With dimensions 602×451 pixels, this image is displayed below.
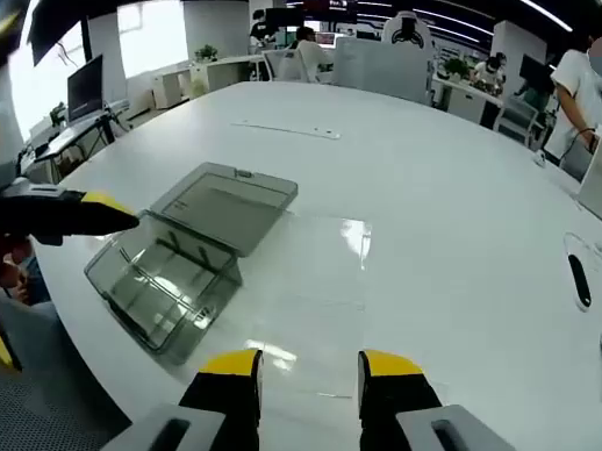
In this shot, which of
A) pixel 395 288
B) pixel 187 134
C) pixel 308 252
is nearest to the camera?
pixel 395 288

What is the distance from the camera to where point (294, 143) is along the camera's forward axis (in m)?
0.489

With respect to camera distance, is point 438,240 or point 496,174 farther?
point 496,174

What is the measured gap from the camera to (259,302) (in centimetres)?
22.9

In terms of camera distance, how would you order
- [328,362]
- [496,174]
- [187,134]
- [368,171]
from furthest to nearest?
[187,134] → [496,174] → [368,171] → [328,362]

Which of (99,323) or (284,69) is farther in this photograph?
(284,69)

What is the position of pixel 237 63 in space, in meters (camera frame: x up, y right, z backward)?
(2.766, -1.061, -3.389)

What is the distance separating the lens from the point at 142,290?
23.4 cm

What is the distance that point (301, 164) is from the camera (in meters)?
0.423

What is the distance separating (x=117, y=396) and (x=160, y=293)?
0.422 feet

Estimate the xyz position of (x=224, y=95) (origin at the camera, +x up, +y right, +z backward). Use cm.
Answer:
(55.9, -32.3, -90.8)

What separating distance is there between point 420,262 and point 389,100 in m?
0.829

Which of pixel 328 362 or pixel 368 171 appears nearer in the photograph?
pixel 328 362

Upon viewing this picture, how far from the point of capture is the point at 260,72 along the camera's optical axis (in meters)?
3.264

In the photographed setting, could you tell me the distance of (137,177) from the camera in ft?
1.404

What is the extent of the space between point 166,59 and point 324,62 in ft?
11.187

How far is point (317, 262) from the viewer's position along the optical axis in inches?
10.44

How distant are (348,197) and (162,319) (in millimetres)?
289

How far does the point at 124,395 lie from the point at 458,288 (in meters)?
0.369

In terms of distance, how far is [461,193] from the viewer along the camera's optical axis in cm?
36.9

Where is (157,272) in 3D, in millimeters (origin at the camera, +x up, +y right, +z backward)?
(-54, -172, -254)

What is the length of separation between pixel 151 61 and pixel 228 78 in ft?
5.500

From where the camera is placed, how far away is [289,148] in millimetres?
473
